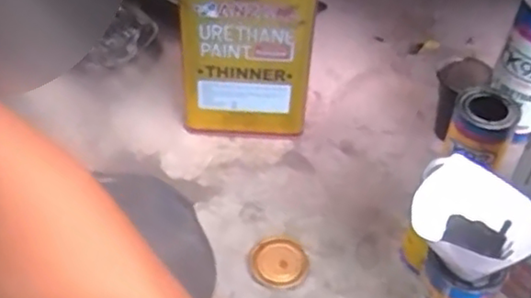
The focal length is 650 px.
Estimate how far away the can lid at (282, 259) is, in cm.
73.9
